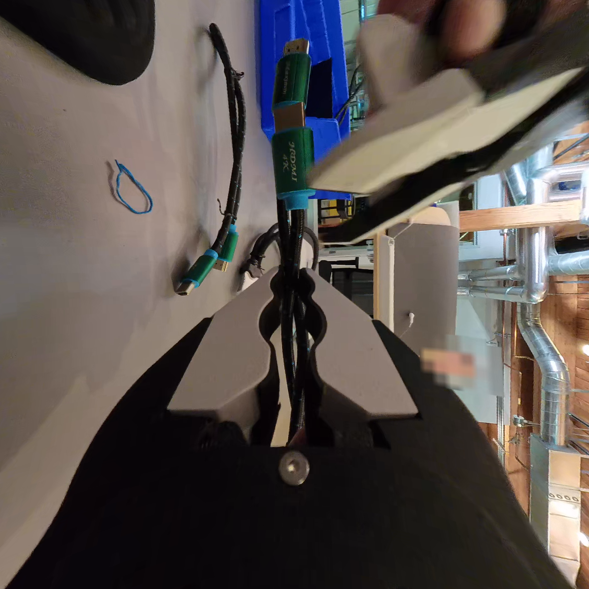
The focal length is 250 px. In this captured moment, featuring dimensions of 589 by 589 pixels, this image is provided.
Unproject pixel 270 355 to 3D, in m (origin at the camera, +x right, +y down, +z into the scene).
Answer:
(-0.007, 0.019, 0.078)

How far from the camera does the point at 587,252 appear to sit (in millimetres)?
2208

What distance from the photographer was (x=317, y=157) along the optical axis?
40.9cm

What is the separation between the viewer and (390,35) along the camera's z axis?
93mm

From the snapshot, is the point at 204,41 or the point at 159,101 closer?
the point at 159,101

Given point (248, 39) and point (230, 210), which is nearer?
point (230, 210)

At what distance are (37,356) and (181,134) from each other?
175 mm

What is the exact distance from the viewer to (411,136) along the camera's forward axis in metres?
0.083

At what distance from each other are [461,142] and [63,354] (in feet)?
0.630

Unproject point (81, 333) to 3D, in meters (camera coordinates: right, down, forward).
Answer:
(-0.106, 0.019, 0.123)

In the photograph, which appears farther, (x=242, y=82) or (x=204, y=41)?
(x=242, y=82)

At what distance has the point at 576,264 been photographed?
7.495 feet

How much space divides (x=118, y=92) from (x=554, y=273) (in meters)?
3.632

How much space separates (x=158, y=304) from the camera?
0.170 meters

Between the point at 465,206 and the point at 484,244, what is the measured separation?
1508 millimetres

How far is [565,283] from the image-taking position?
3231 millimetres

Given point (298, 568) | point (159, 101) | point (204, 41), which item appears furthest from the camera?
point (204, 41)

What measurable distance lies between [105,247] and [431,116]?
0.522 feet

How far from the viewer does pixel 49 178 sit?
11.2cm

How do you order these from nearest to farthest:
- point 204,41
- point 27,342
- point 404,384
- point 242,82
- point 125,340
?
point 404,384 → point 27,342 → point 125,340 → point 204,41 → point 242,82

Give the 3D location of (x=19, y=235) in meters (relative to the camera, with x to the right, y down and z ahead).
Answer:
(-0.112, -0.024, 0.102)

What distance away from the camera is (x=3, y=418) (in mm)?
96

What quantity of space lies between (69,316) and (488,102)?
18.5 centimetres
